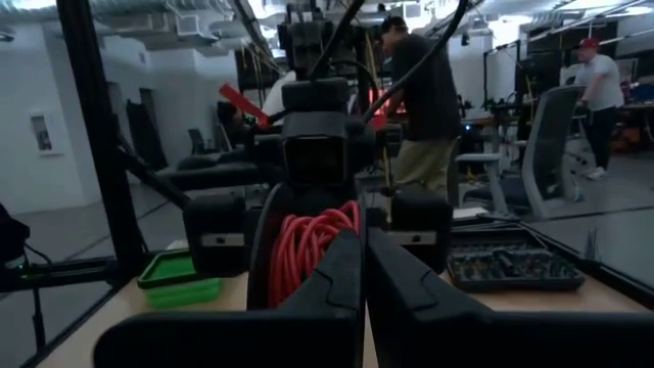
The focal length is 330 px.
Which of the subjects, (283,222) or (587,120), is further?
(587,120)

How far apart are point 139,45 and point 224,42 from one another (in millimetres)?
1233

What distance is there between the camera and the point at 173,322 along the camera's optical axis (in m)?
0.035

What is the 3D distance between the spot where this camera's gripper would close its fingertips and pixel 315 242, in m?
0.023

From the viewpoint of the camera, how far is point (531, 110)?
3.419m

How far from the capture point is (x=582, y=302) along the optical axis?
415 mm

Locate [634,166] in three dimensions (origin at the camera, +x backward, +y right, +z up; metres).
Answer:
(-4.276, 3.934, 0.247)

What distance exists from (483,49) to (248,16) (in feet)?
11.051

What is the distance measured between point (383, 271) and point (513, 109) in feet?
13.289

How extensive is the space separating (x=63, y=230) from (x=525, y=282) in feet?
14.633

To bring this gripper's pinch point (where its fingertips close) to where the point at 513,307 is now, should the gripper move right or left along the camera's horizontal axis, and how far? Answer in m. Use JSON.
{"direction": "right", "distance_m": 0.221}

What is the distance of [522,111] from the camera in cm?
346.3

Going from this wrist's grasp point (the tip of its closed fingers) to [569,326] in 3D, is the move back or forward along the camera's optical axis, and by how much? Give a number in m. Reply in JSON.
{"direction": "back", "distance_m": 0.074}

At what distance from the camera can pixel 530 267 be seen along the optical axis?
0.471 m

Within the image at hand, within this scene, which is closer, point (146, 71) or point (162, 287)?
point (162, 287)

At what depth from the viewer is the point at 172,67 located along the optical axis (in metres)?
5.041

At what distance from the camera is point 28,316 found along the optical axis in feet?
1.826

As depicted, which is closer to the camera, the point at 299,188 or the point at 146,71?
the point at 299,188

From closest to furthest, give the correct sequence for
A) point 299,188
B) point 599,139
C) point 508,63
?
point 299,188, point 599,139, point 508,63

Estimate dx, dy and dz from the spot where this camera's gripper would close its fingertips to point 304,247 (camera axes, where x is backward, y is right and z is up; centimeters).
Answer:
(-1.5, -2.0, -0.5)

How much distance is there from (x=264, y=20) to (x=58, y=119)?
2914 millimetres

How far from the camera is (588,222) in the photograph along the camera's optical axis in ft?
8.692

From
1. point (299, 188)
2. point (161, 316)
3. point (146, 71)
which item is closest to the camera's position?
point (161, 316)

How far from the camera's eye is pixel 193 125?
520.5 centimetres

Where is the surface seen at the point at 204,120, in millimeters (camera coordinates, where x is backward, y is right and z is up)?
(-5210, -1972, 1021)

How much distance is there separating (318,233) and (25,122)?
5540mm

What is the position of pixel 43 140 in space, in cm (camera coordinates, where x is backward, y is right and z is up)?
(-415.8, -362.4, 56.3)
